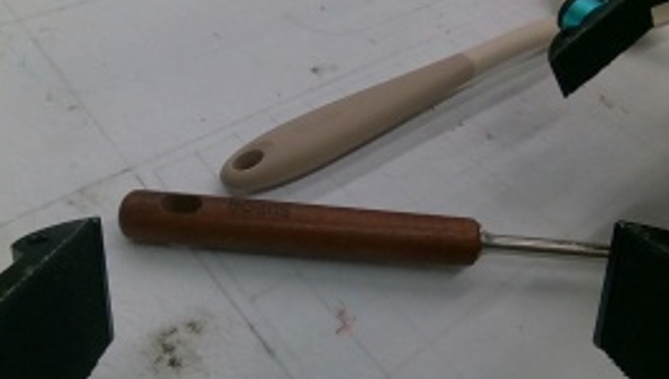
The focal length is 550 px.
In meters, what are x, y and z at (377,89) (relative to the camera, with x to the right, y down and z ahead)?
(0.018, -0.044, 0.247)

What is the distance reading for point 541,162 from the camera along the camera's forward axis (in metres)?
0.25

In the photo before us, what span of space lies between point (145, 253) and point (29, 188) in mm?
57

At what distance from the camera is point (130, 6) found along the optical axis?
295 mm

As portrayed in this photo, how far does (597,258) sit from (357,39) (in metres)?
0.16

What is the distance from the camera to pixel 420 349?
0.594 ft

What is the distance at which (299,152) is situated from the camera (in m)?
0.22

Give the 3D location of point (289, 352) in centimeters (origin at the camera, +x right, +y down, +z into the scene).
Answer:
(-1.5, 5.3, 17.4)

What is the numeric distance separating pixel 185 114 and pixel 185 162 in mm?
30

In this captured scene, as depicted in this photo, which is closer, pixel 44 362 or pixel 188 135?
pixel 44 362

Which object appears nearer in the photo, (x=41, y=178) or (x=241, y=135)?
(x=41, y=178)

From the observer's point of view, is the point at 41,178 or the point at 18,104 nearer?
the point at 41,178

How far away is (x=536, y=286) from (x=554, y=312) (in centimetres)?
1.1

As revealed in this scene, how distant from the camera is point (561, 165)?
0.25 metres

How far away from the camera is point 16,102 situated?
0.772 feet

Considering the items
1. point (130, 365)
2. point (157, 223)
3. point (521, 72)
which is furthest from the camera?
point (521, 72)

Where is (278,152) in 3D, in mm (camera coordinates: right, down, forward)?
(-22, -14, 214)

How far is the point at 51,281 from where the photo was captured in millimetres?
73

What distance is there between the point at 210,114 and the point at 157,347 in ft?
0.37

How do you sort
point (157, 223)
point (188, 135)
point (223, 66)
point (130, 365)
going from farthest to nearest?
1. point (223, 66)
2. point (188, 135)
3. point (157, 223)
4. point (130, 365)

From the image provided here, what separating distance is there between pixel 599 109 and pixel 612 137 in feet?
0.06

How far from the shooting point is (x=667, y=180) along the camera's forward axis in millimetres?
252

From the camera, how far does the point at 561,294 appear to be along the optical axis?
0.667 ft
